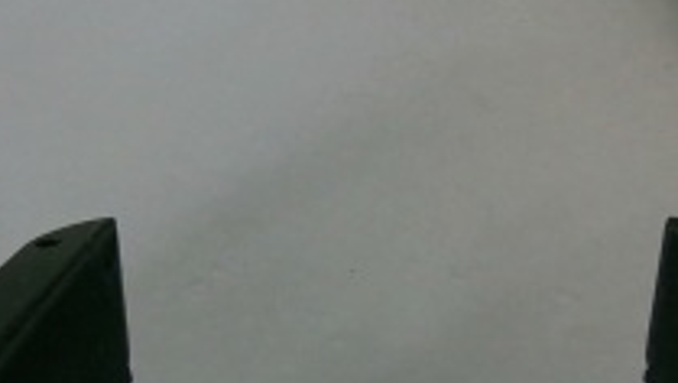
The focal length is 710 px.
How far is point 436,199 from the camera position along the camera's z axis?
18.3 cm

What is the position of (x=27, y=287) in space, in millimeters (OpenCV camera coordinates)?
(-35, 11, 79)

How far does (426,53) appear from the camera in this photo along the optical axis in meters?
0.209

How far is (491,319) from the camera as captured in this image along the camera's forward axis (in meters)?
0.165

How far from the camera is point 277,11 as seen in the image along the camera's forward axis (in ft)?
0.732

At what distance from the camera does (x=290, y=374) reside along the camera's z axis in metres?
0.162

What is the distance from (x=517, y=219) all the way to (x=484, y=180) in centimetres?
1.4

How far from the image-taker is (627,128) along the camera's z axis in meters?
0.190

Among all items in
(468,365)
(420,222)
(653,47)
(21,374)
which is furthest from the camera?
(653,47)

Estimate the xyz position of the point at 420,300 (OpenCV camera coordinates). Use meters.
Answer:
(0.019, 0.026, 0.169)

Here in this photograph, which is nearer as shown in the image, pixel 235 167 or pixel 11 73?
pixel 235 167

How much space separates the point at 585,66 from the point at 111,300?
156 millimetres

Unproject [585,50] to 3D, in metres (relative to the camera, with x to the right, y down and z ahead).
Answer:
(0.071, -0.041, 0.205)

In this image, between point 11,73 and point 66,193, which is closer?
point 66,193

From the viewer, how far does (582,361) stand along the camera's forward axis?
158 mm

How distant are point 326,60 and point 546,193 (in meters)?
0.076

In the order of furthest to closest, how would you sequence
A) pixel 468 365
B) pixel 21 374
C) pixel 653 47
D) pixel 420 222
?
pixel 653 47 > pixel 420 222 > pixel 468 365 > pixel 21 374

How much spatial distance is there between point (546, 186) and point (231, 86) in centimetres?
9.4

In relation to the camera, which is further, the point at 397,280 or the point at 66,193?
the point at 66,193

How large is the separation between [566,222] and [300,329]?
7.1 cm

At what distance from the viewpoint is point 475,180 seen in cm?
18.5

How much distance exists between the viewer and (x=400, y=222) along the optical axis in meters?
0.180

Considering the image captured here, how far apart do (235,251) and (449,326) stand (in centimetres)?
5.7
